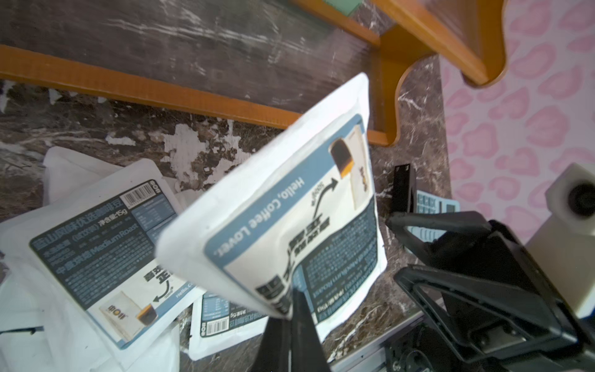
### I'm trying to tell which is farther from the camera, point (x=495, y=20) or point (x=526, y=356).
Point (x=495, y=20).

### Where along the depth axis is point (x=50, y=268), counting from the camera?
13.5 cm.

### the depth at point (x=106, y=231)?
15.5 cm.

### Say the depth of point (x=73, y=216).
14.6 cm.

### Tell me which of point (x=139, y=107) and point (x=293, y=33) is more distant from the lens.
Point (x=293, y=33).

